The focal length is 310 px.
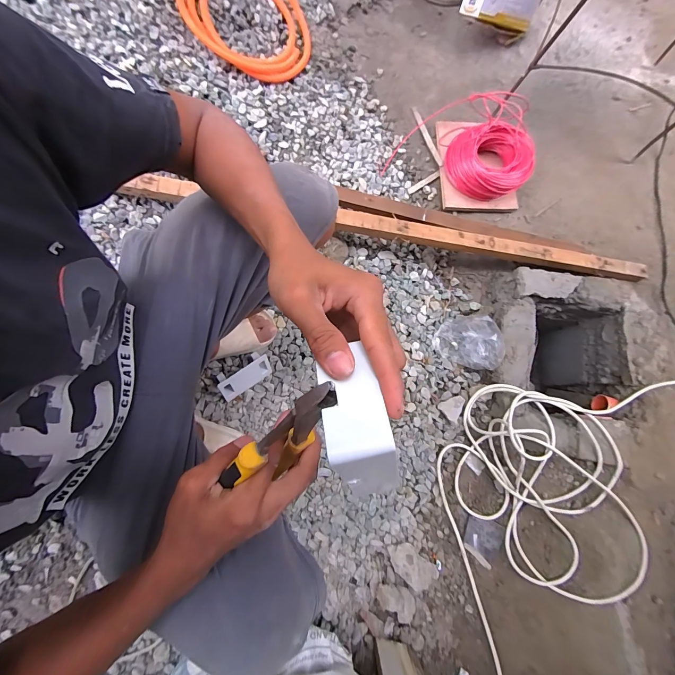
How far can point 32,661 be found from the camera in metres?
0.224

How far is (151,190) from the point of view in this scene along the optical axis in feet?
2.222

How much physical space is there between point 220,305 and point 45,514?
274 mm

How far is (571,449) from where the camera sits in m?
0.759

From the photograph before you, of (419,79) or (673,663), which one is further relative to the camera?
(419,79)

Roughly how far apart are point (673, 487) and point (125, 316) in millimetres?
1194

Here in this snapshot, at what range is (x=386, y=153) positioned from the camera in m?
0.996

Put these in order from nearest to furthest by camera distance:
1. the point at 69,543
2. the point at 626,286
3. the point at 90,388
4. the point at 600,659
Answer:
the point at 90,388 < the point at 69,543 < the point at 600,659 < the point at 626,286

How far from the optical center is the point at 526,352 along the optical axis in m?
0.818

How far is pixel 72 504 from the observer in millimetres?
390

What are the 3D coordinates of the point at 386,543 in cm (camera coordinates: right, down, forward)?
(11.3, 48.5, 72.4)

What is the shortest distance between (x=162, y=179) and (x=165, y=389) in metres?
0.542

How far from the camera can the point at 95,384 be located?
30.4 centimetres

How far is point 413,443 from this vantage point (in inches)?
30.68

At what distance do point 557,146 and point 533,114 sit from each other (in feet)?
0.420

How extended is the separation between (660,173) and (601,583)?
1183 millimetres

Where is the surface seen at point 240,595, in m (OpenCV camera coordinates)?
(-0.088, 0.232, 0.275)

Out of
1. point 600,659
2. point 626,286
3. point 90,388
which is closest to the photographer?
point 90,388

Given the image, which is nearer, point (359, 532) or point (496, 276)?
point (359, 532)

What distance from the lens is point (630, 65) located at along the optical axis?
1083 mm

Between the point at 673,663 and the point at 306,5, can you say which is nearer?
the point at 673,663

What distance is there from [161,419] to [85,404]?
3.72 inches

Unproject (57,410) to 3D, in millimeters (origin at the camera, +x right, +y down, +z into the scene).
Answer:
(-249, 65, 268)
